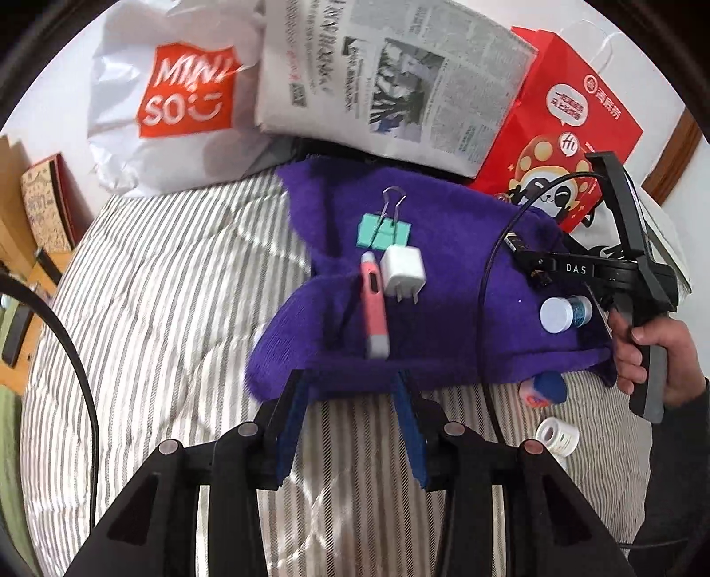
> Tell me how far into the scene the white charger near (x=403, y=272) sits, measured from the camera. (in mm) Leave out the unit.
184
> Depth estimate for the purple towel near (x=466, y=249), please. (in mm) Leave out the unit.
257
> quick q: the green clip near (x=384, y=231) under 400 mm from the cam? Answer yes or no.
yes
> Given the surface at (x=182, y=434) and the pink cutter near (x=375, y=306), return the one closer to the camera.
surface at (x=182, y=434)
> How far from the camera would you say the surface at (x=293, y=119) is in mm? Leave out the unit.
141
